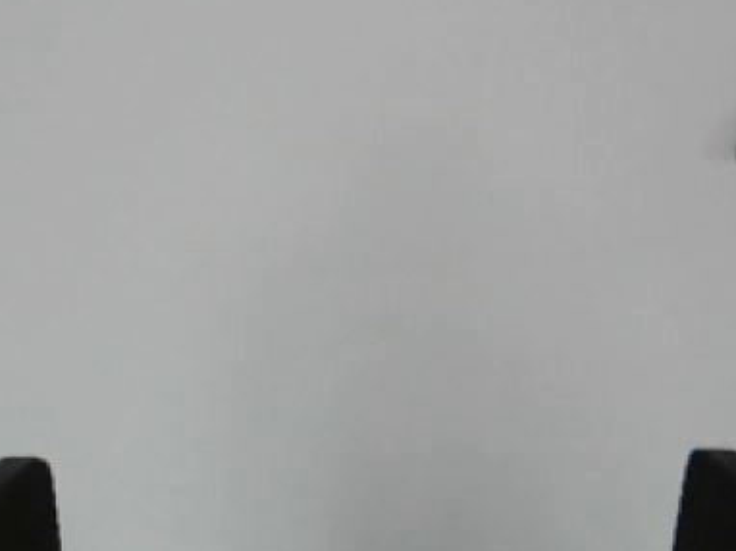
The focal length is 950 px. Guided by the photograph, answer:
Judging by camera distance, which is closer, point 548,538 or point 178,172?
point 548,538

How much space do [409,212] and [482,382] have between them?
8.3 cm

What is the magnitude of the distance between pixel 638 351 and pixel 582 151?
100mm

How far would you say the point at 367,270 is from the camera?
1.308ft

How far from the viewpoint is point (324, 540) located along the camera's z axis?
1.130ft

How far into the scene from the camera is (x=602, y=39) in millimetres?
466

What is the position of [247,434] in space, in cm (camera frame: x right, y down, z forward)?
(-4.6, 6.1, 36.2)

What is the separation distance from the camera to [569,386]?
0.378 meters

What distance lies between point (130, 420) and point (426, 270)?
134 millimetres

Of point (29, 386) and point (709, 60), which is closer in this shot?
point (29, 386)

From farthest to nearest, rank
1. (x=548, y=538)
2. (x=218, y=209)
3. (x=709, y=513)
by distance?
1. (x=218, y=209)
2. (x=548, y=538)
3. (x=709, y=513)

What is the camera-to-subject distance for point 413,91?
0.446 meters

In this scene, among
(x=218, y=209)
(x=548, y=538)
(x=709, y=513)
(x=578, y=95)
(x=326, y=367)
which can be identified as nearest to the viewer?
(x=709, y=513)

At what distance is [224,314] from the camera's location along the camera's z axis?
0.386m

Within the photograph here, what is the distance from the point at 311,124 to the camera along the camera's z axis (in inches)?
17.08

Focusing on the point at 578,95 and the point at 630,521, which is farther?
the point at 578,95

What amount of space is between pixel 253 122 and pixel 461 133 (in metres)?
0.095

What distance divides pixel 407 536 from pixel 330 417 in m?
0.054

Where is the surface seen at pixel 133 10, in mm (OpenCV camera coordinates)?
(-113, -128, 461)

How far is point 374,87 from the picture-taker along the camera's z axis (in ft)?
1.463

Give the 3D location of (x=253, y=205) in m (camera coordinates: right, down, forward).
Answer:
(-0.050, -0.031, 0.412)

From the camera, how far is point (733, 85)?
456 mm
